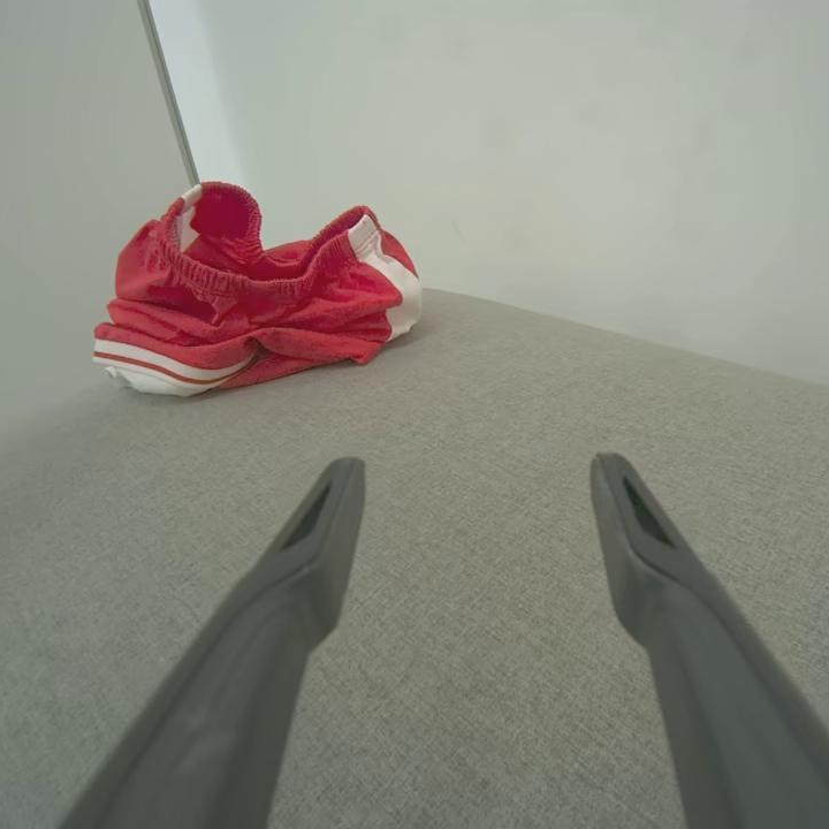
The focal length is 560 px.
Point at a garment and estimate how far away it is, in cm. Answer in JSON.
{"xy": [256, 289], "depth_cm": 35.2}
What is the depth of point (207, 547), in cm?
26.1
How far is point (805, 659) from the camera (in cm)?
18.0
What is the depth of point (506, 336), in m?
0.432
